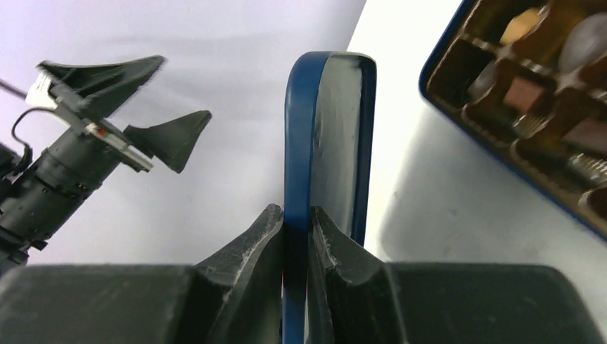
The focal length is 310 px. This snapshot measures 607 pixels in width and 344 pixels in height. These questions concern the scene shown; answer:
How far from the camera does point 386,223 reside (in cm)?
32.5

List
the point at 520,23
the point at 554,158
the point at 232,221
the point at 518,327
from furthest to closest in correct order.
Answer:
the point at 232,221
the point at 520,23
the point at 554,158
the point at 518,327

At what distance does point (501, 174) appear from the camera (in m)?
0.223

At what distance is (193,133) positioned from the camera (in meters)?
0.357

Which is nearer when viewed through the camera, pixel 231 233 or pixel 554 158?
pixel 554 158

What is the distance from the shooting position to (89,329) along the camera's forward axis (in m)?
0.029

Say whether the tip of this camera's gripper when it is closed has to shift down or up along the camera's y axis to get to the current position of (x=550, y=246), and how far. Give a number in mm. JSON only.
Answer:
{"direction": "down", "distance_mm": 28}

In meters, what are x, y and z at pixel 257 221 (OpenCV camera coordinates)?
(-0.016, 0.019, 0.115)

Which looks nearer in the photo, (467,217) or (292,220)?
(292,220)

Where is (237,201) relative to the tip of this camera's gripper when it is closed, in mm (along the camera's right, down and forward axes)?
(-123, 41, 464)

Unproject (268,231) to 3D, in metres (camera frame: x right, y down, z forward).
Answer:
(-0.011, 0.020, 0.103)

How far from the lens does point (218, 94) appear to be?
19.59 inches

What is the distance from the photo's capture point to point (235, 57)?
476mm

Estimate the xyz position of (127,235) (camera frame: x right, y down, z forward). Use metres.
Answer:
(-0.328, 0.120, 0.581)

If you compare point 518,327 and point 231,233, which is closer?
point 518,327

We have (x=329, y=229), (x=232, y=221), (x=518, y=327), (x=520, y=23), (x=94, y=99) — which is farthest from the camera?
(x=232, y=221)

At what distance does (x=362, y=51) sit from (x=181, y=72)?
0.879 ft

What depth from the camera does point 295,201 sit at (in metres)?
0.118

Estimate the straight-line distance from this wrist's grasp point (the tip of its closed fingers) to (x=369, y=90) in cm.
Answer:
10.9

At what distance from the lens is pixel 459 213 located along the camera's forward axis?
250 mm

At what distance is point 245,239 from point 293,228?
27 mm

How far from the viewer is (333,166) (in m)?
0.171

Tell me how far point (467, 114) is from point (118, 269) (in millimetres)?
217

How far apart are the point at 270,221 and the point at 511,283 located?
8.9 cm

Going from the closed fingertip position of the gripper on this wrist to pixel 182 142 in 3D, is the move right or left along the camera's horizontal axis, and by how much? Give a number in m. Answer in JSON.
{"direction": "left", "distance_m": 0.132}

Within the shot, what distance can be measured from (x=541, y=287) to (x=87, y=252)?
0.702 m

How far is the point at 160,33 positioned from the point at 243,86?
0.136m
